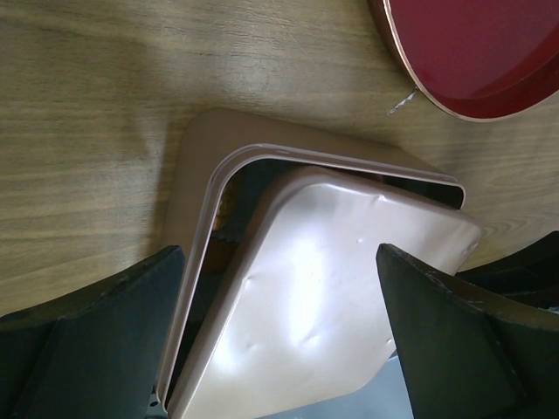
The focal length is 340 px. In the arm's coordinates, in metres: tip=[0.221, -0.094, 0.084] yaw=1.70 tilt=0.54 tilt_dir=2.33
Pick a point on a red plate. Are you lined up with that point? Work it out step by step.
Red plate: at (482, 57)
Where the gripper would land: (278, 248)
Error right in the picture ≈ 0.203 m
Error up in the picture ≈ 0.053 m
Picture right, in the arm's axes = (cos(yaw), sin(yaw)) = (cos(1.70), sin(1.70)) = (-0.129, 0.992)
Picture up, in the arm's axes = (-sin(yaw), cos(yaw)) = (-0.992, -0.129)
Move = error right × picture right + error up × picture up = 0.203 × (-0.129, 0.992) + 0.053 × (-0.992, -0.129) = (-0.079, 0.195) m
Target = tip + move = (0.221, -0.094) + (-0.079, 0.195) = (0.142, 0.101) m
Length of the move = √((-0.079)² + 0.195²) = 0.210 m
Lined up (within 0.02 m)? 0.210 ≥ 0.02, so no
